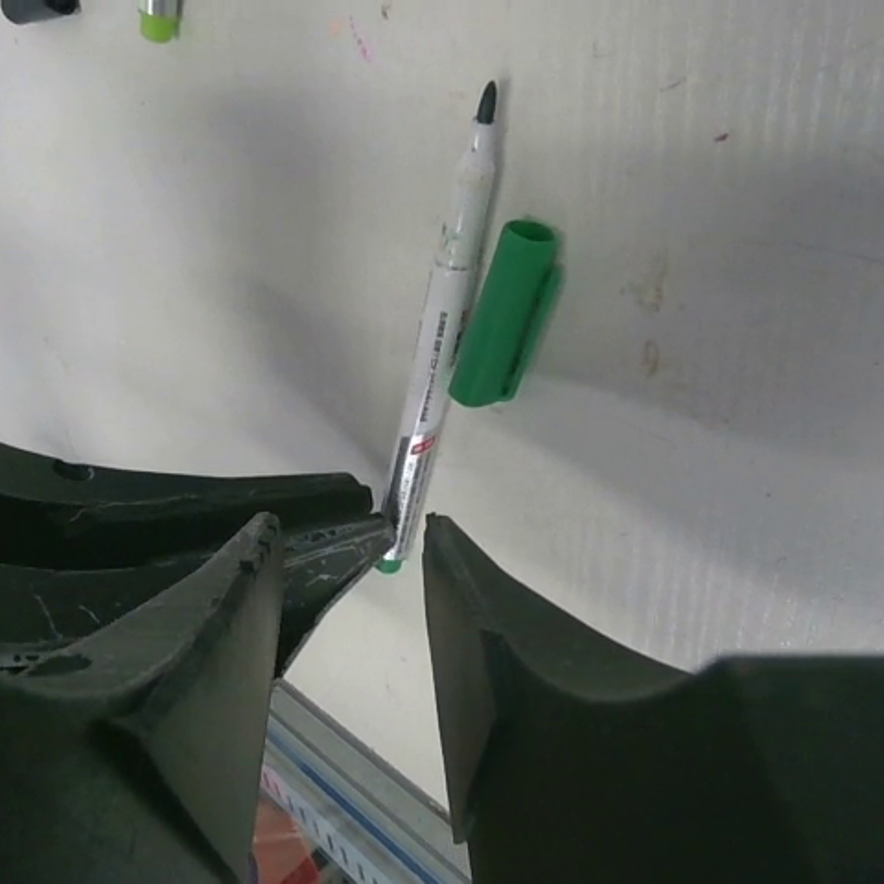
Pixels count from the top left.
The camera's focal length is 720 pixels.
Among the dark green pen cap seen at x=523, y=284 and the lime green cap seen at x=159, y=28, the end effector's fingertips are closer to the dark green pen cap.
